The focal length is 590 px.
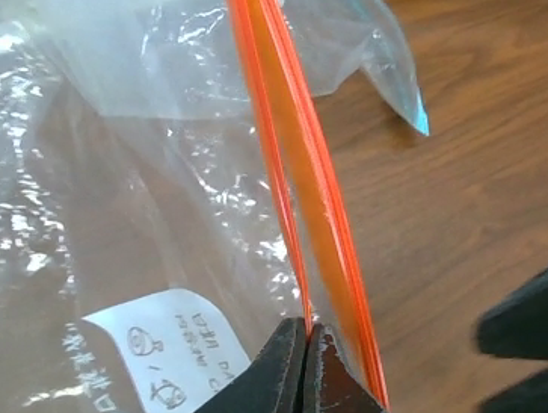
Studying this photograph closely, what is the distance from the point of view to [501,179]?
381 mm

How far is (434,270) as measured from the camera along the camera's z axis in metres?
0.350

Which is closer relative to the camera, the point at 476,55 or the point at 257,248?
the point at 257,248

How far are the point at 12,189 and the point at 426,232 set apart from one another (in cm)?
23.2

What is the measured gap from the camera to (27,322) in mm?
302

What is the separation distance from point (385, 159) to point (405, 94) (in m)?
0.051

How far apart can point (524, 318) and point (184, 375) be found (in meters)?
0.196

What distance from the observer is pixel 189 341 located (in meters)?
0.311

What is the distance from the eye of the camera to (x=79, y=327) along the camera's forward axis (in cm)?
30.6

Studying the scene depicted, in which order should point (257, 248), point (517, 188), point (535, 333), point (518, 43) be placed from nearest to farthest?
point (535, 333) → point (257, 248) → point (517, 188) → point (518, 43)

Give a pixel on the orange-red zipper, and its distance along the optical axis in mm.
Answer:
[287, 127], 151 mm

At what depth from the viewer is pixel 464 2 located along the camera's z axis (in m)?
0.423

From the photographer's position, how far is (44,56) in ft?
1.079

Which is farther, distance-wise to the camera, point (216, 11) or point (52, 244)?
point (216, 11)

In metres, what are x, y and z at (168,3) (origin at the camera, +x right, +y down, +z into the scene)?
(-0.058, -0.113, 0.344)

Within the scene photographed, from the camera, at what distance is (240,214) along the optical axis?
336mm

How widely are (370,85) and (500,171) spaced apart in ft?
0.343

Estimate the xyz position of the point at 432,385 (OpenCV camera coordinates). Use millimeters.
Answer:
(92, 103, 327)
